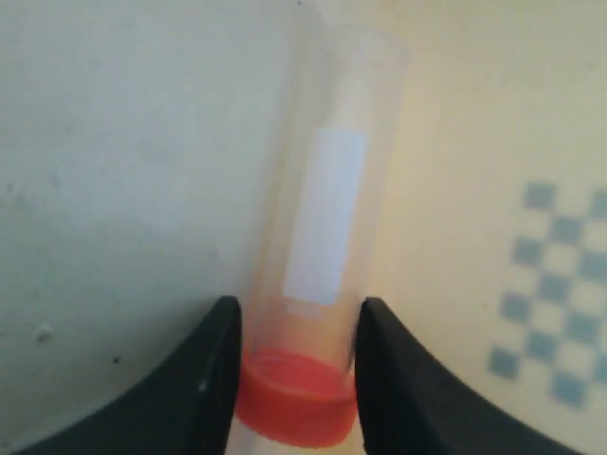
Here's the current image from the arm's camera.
Camera-to-spot at (x=22, y=85) range? -> roughly 0.084 meters
Could you estimate how far the spot at (x=66, y=38) is from the camera? -> roughly 0.087 meters
What's the distance from my viewpoint to the spot at (x=50, y=146)? -> roughly 0.087 meters
How far do you reckon the spot at (x=50, y=146) is from the spot at (x=82, y=409)? -> roughly 0.053 meters
